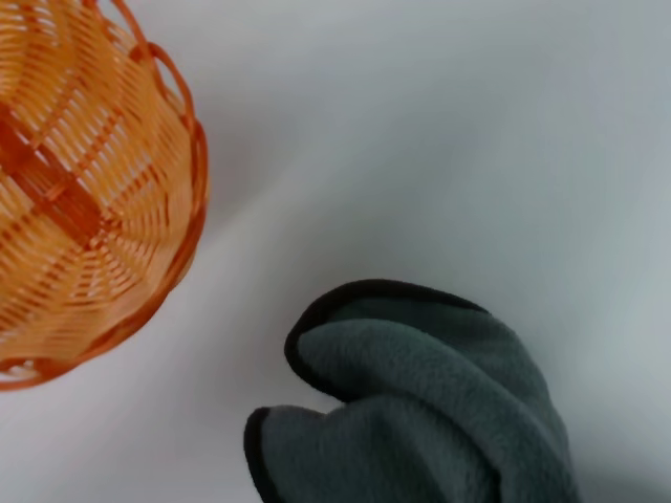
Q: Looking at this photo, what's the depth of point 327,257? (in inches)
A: 10.1
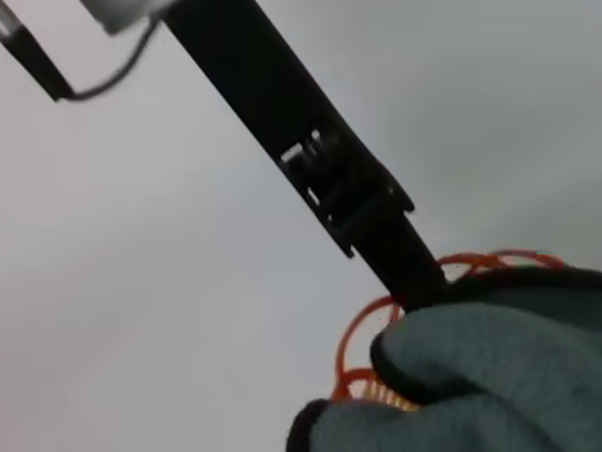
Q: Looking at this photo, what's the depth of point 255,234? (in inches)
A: 18.4
